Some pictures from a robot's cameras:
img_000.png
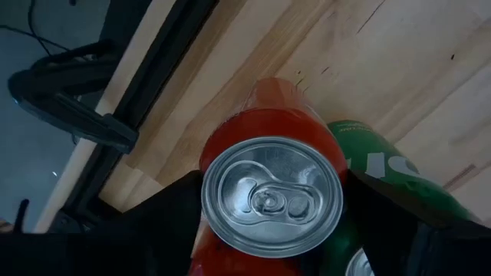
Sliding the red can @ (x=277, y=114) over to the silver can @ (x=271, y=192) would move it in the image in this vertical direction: down.
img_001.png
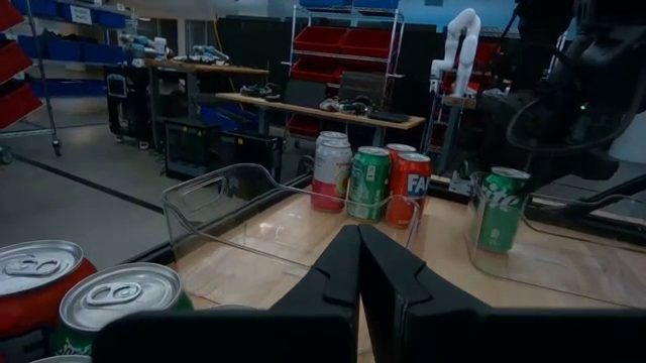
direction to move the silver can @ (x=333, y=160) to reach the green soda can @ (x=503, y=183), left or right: right
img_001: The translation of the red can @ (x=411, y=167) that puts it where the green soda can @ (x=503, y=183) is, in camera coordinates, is 11.9cm to the right, 2.4cm down and 5.2cm back.
